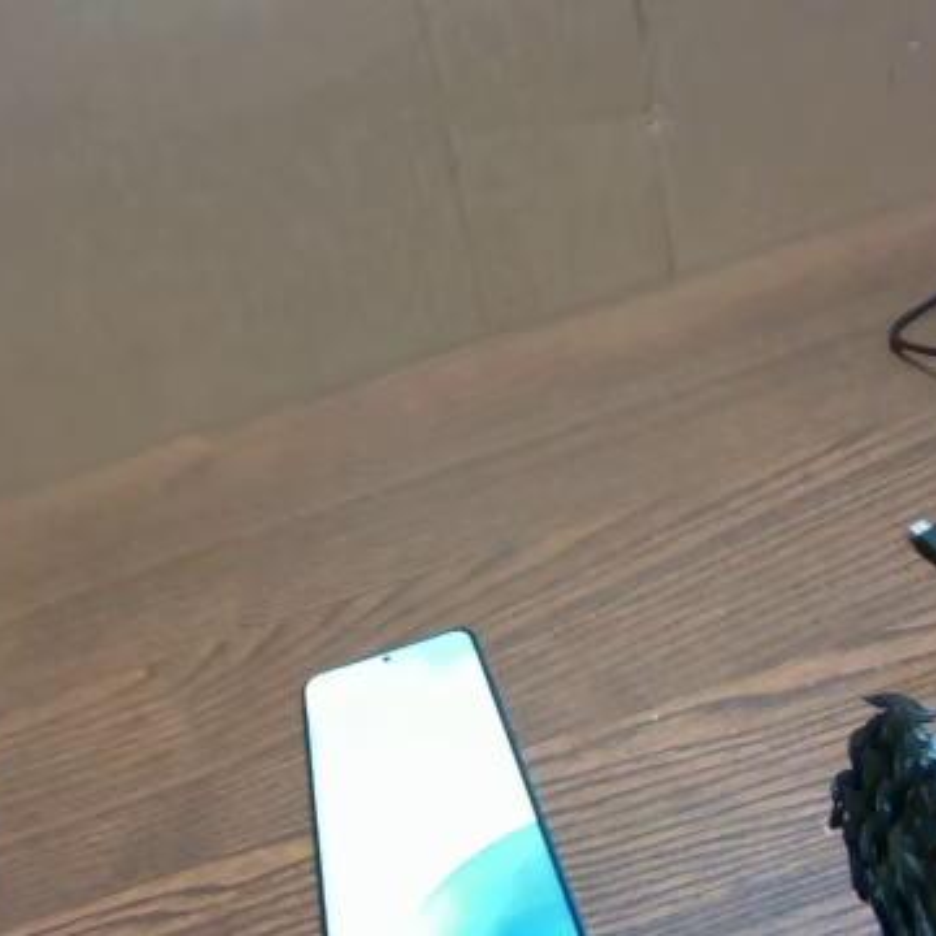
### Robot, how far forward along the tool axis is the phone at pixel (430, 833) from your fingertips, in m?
0.128 m more.

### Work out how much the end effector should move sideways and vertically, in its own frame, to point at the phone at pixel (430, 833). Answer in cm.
Go 1.4 cm right and 16.0 cm down.

